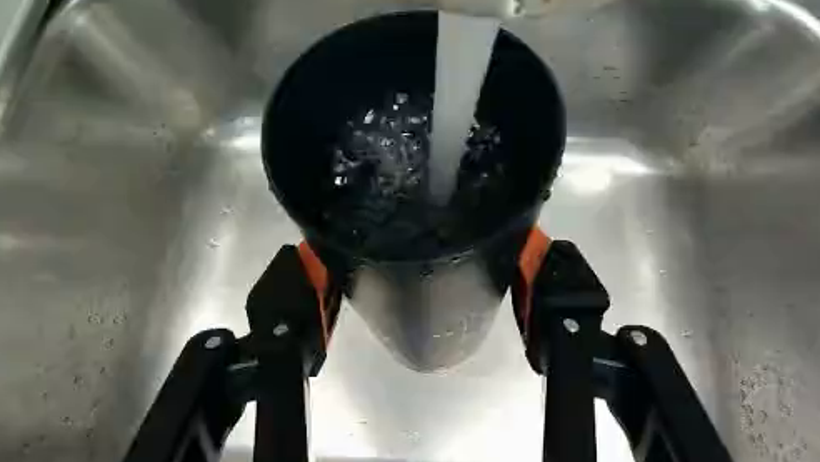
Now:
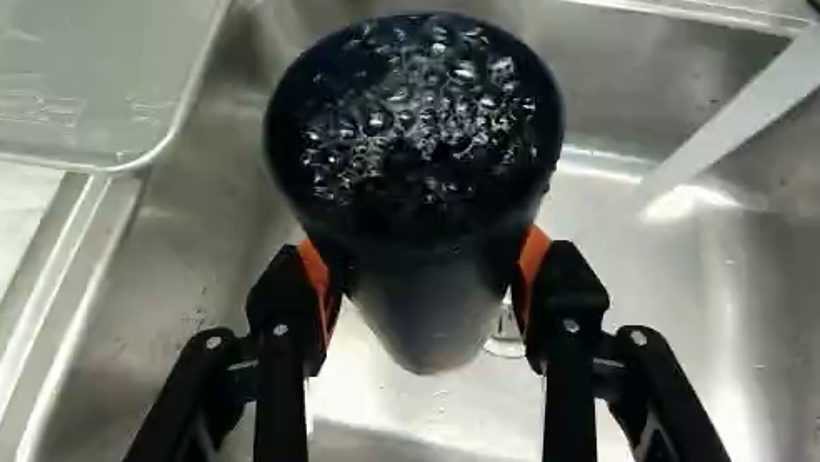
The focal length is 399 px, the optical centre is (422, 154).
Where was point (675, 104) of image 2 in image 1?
[579, 76]
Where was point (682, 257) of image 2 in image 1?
[604, 230]
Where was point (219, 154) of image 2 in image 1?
[61, 185]
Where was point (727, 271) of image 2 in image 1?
[649, 239]
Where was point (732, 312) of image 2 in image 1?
[656, 281]
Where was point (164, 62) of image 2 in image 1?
out of view
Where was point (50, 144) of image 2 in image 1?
out of view
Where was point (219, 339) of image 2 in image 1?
on the gripper
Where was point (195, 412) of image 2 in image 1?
on the gripper
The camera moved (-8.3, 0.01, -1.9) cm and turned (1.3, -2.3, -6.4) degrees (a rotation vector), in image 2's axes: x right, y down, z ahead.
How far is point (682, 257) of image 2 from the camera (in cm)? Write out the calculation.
Same point in image 1: (604, 230)
Lens distortion: small
With the camera's turn undone = (604, 230) rotated by (-1.3, 2.3, 6.4) degrees = (614, 262)
Shift in x = 614 - 682 = -68 px
Pixels from centre = 614 - 422 = 192 px
Depth = (focal length * move right - pixels from centre * move ahead) / shift = (399 * (-8.3) - 192 * (-1.9)) / (-68) = (-3311.7 - (-364.8)) / (-68) = -2946.9 / (-68) = 43.3 cm
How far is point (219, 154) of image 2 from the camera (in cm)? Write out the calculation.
Same point in image 1: (61, 185)
Lens distortion: small
With the camera's turn undone = (61, 185) rotated by (-1.3, 2.3, 6.4) degrees = (87, 155)
Shift in x = 87 - 219 = -132 px
Pixels from centre = 87 - 422 = -335 px
Depth = (focal length * move right - pixels from centre * move ahead) / shift = (399 * (-8.3) - (-335) * (-1.9)) / (-132) = (-3311.7 - 636.5) / (-132) = -3948.2 / (-132) = 29.9 cm
